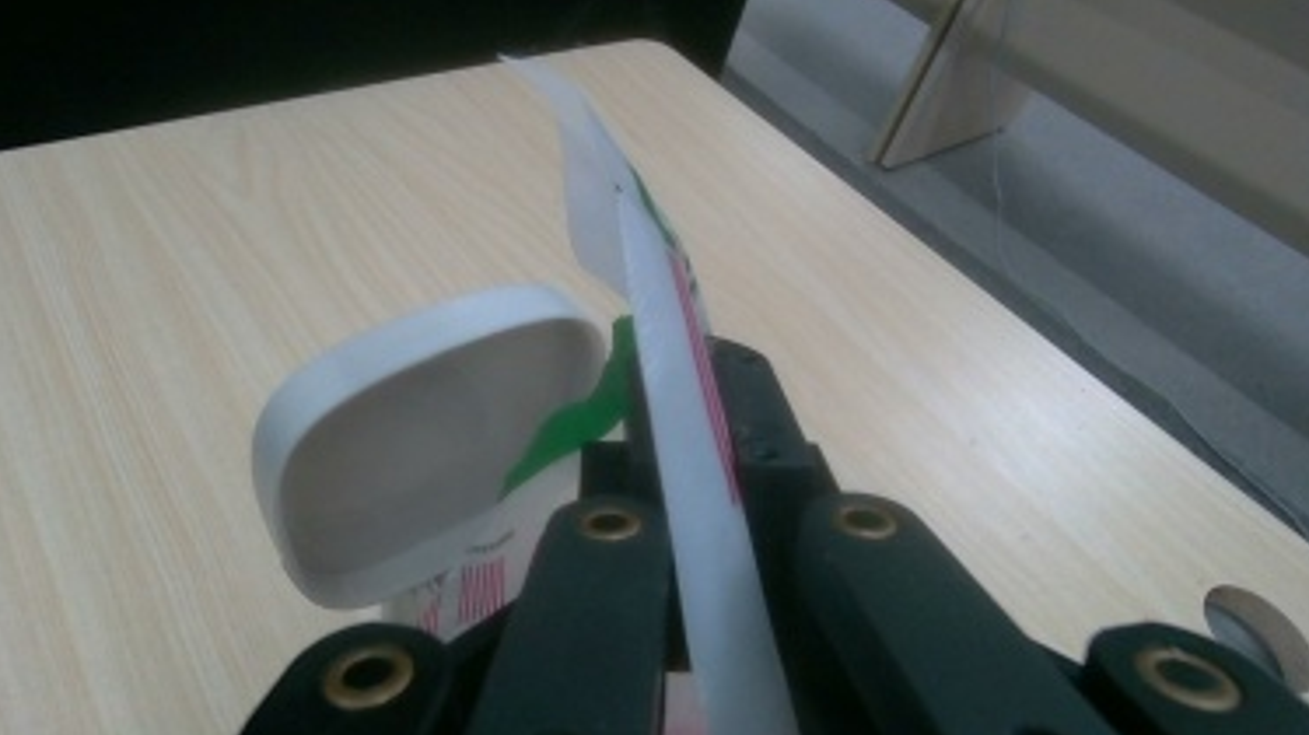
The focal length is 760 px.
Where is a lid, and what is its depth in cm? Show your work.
Location: (393, 428)
Endpoints: (283, 556), (548, 291)
Size in the image = √((548 − 283)² + (556 − 291)²) = 375 px
Real size ≈ 7.0 cm
Distance = focal length × real size ÷ size in the image = 760 × 7.0 ÷ 375 = 14.2 cm
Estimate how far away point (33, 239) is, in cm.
36.0
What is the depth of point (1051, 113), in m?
2.147
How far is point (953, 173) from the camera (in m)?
1.840
